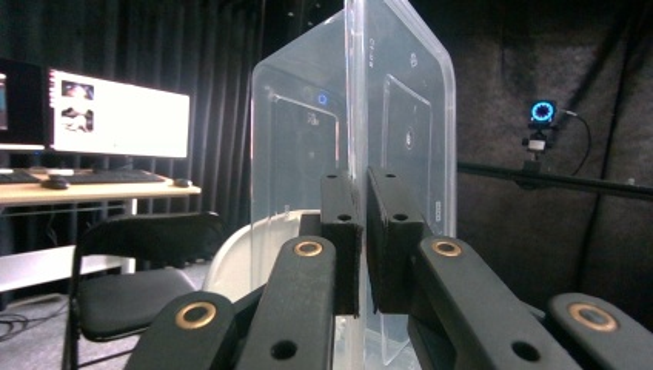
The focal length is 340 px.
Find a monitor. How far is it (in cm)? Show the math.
Location: (114, 117)
Endpoints: (116, 153), (120, 84)
Apparent size = sqrt((120 - 116)^2 + (153 - 84)^2) = 69 px
True size ≈ 33.5 cm
Distance from the camera = focal length * true size / apparent size = 340 * 33.5 / 69 = 165.1 cm
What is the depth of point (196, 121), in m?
2.19
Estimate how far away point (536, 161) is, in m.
1.04
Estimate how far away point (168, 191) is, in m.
1.45
